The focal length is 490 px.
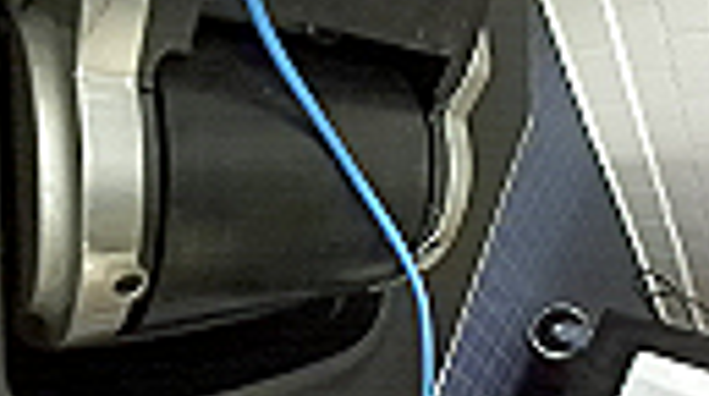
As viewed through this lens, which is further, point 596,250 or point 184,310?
point 596,250

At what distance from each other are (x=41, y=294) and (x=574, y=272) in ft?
4.399

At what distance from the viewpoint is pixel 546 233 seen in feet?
3.841

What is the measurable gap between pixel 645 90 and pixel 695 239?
586 millimetres

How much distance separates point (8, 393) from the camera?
0.528 feet

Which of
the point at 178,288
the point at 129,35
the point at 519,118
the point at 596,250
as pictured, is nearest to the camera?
the point at 129,35

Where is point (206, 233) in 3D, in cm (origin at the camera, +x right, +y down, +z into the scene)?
(-4.6, 1.1, 14.8)

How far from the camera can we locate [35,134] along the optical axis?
5.06 inches

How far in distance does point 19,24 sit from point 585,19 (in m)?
1.093

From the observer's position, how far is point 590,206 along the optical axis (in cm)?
132.1

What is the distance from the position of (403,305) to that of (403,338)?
0.079 feet

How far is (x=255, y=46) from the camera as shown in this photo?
0.552ft

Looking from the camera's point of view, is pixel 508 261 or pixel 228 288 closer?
pixel 228 288

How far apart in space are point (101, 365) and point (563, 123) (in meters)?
1.141

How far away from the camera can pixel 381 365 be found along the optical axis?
1.080 feet

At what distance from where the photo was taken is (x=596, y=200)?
4.393 ft

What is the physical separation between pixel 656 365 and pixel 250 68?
1.084 metres

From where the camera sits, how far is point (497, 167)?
0.426 metres

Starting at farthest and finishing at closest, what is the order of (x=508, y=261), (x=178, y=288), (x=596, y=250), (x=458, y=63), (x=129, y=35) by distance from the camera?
(x=596, y=250)
(x=508, y=261)
(x=458, y=63)
(x=178, y=288)
(x=129, y=35)

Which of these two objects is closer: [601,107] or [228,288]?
[228,288]

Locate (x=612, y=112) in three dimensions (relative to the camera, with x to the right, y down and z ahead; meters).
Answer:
(0.591, -0.193, 1.201)

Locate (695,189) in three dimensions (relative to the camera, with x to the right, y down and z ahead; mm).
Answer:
(839, -17, 1293)

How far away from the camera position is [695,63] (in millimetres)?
1020
